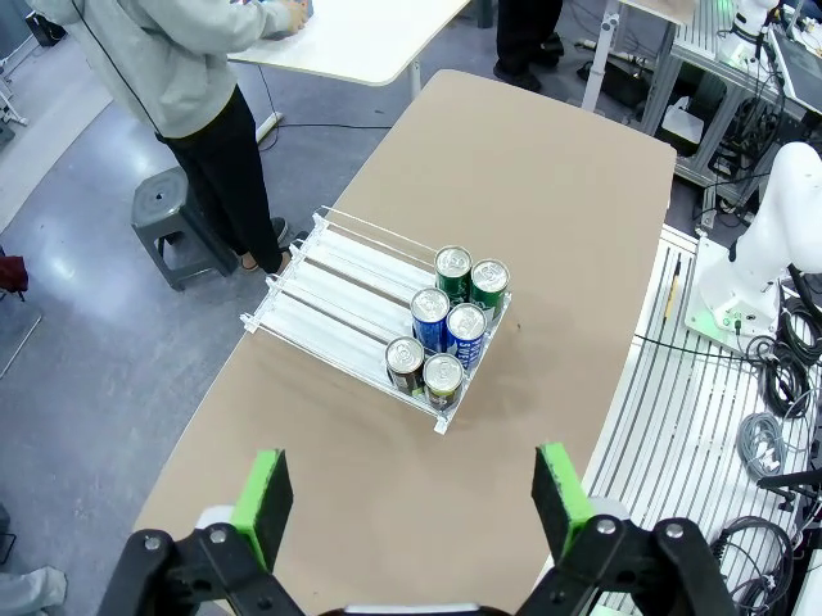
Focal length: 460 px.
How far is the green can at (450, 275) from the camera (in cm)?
61.8
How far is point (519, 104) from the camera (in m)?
0.955
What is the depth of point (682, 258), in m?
0.930
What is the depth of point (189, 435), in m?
0.690
